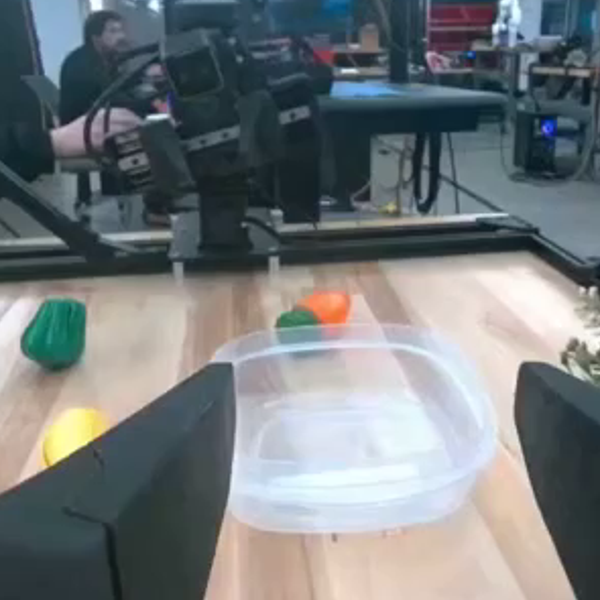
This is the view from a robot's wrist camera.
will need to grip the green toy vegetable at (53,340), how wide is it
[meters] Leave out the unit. 0.05
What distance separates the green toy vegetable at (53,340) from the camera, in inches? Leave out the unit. 20
